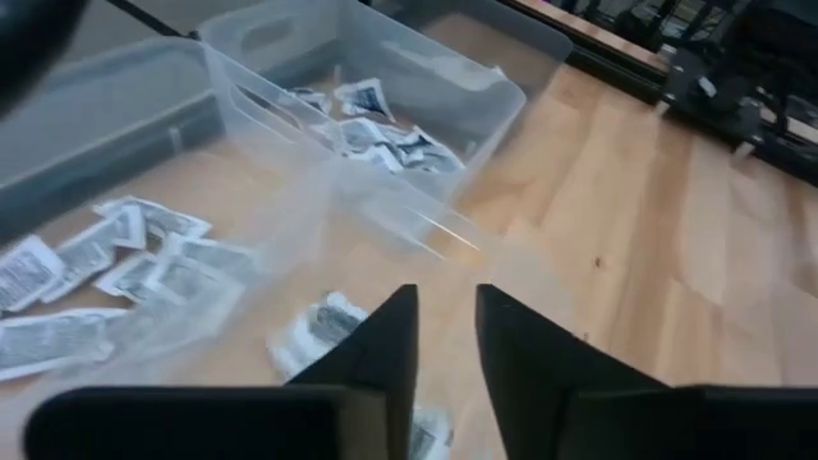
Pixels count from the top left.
the white printed paper packet @ (32, 266) lateral offset (cm) = 20.9 to the left
the white printed paper packet @ (32, 266) distance along gripper axis (cm) = 9.9
